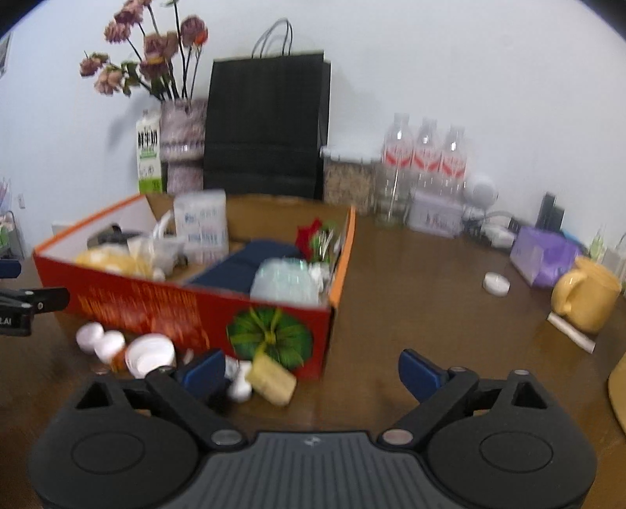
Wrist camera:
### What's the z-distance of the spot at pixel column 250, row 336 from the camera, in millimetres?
Estimated at 190 millimetres.

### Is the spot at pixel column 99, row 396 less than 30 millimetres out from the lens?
No.

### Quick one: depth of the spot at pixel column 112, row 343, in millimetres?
204 millimetres.

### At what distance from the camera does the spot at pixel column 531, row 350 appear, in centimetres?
24.6 centimetres.

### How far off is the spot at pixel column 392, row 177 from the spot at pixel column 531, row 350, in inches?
I get 16.2 inches.

